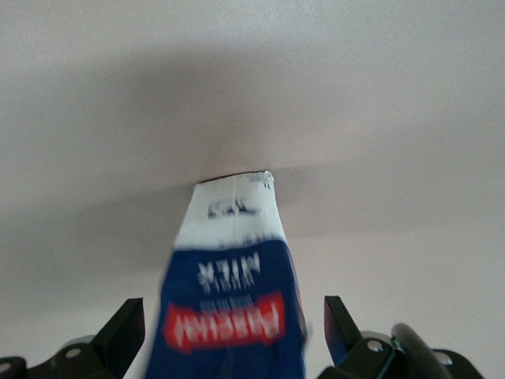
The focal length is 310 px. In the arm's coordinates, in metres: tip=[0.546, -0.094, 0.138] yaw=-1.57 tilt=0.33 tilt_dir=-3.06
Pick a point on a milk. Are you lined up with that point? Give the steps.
Milk: at (229, 304)
Spot straight below the gripper: (234, 301)
Gap right in the picture ~ -0.002 m
Gap up in the picture ~ 0.011 m
Picture right, in the arm's axes = (cos(yaw), sin(yaw)) = (cos(-1.57), sin(-1.57)) = (0.001, -1.000)
Picture up, in the arm's axes = (-sin(yaw), cos(yaw)) = (1.000, 0.001)
Move = gap right * picture right + gap up * picture up = -0.002 * (0.001, -1.000) + 0.011 * (1.000, 0.001) = (0.011, 0.002) m
New position = tip + move = (0.546, -0.094) + (0.011, 0.002) = (0.557, -0.092) m
Distance to move = sqrt(0.011**2 + 0.002**2) = 0.011 m
Lined up (within 0.02 m)? 0.011 < 0.02, so yes
